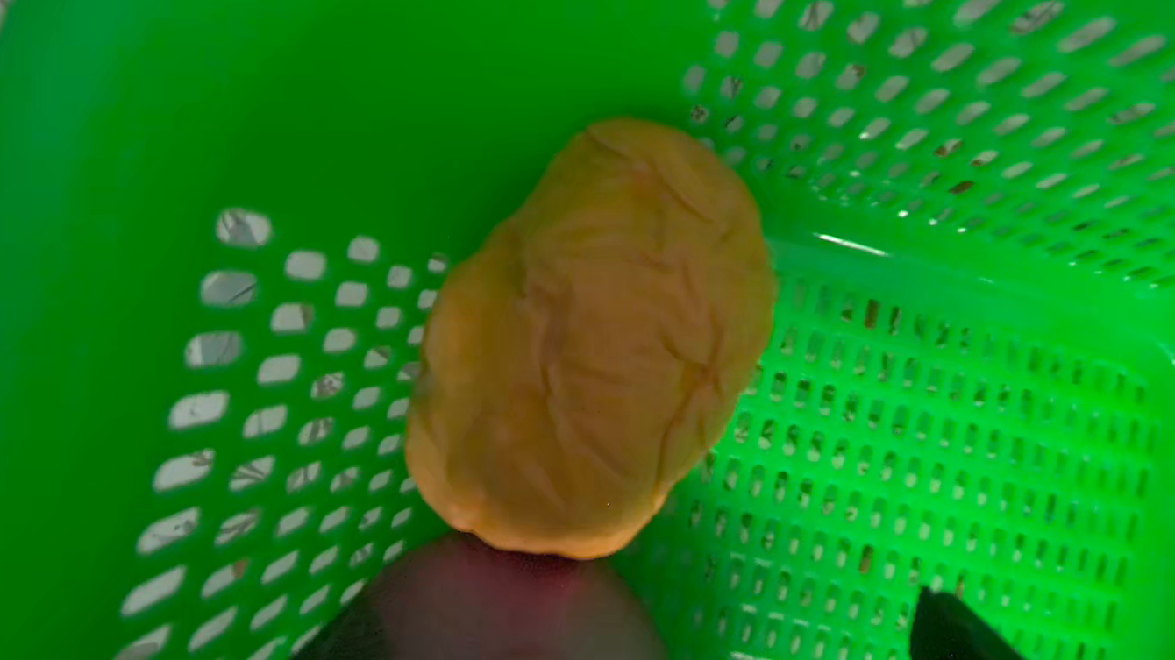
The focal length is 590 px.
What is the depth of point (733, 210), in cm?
11.2
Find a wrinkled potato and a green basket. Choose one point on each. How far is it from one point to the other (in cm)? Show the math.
Wrinkled potato: at (600, 330), depth ≈ 10.2 cm
Green basket: at (1067, 31), depth ≈ 8.2 cm
Offset in the image plane ≈ 7.8 cm
Depth offset = 10.2 − 8.2 = 2.0 cm
Total distance = √(offset in the image plane² + depth offset²) = √(7.8² + 2.0²) = 8.1 cm
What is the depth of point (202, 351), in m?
0.079
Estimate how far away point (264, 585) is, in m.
0.096
